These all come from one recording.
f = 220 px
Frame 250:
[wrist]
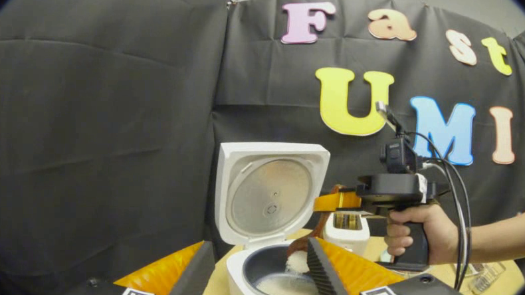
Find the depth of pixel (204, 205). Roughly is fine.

around 100 cm

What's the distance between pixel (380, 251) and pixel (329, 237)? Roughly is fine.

around 33 cm

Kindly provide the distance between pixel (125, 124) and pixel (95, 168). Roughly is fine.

around 21 cm

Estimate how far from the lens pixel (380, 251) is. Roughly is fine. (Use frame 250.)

around 62 cm

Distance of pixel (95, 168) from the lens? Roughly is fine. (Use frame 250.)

around 54 cm

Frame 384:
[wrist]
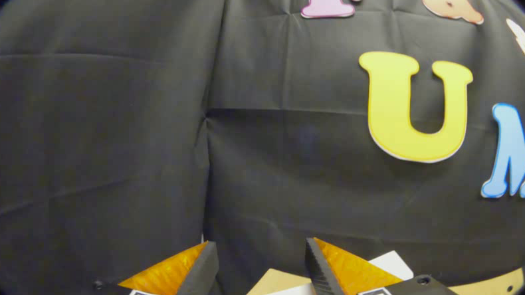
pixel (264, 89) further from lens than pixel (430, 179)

yes

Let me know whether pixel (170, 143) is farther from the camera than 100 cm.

no

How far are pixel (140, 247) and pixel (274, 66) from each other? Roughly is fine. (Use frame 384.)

around 78 cm

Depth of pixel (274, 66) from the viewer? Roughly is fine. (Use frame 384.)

around 63 cm

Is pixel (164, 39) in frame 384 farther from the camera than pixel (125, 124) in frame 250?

no

